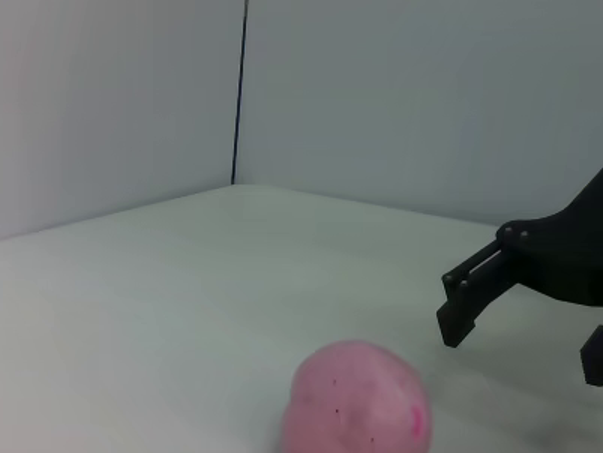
- depth of the point at [480, 285] (inches): 15.8
- depth of the point at [132, 191] (inches): 30.3
- the point at [387, 311] range from camera (inches): 22.4
- the point at [141, 33] z-depth (inches): 29.2
- true distance the point at [132, 191] to the point at [480, 285] (inches): 17.0
- the point at [96, 168] depth value (inches): 28.4
